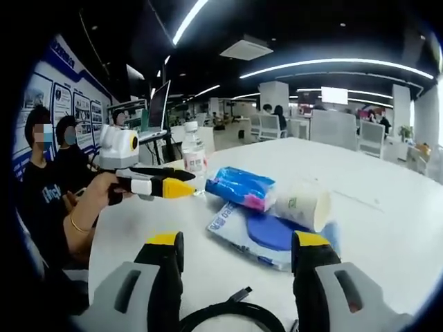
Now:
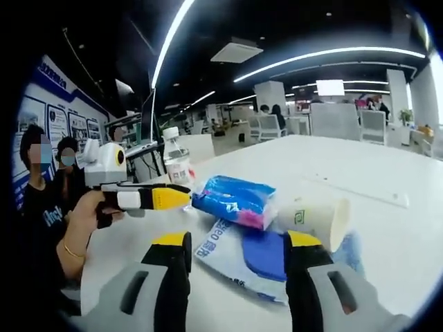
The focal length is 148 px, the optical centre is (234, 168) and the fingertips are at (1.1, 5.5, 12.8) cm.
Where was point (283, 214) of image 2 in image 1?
[280, 201]
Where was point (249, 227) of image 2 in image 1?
[252, 209]
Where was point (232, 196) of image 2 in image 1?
[240, 184]
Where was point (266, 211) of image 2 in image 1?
[267, 198]
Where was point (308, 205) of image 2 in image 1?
[299, 195]
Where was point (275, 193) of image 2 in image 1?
[274, 184]
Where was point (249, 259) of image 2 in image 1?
[252, 233]
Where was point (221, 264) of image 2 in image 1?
[229, 235]
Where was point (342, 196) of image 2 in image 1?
[326, 190]
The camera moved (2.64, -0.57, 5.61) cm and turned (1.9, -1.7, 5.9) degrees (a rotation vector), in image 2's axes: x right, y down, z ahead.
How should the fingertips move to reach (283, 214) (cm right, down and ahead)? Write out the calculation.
In image 1: (280, 201)
Lens distortion: too large to triangulate
Depth by eye ≈ 17.4 cm
Right of the camera ≈ 6.2 cm
Down from the camera ≈ 5.8 cm
Offset = (right, down, depth) - fingertips = (6.2, 5.8, 17.4) - (1.1, 5.5, 12.8) = (5.1, 0.3, 4.6) cm
Between the fingers? no
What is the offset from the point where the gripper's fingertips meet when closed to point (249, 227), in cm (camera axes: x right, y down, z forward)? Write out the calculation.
In image 1: (252, 209)
Lens distortion: too large to triangulate
Depth by eye ≈ 20.5 cm
Right of the camera ≈ 2.2 cm
Down from the camera ≈ 8.7 cm
Offset = (right, down, depth) - fingertips = (2.2, 8.7, 20.5) - (1.1, 5.5, 12.8) = (1.1, 3.2, 7.7) cm
Between the fingers? no
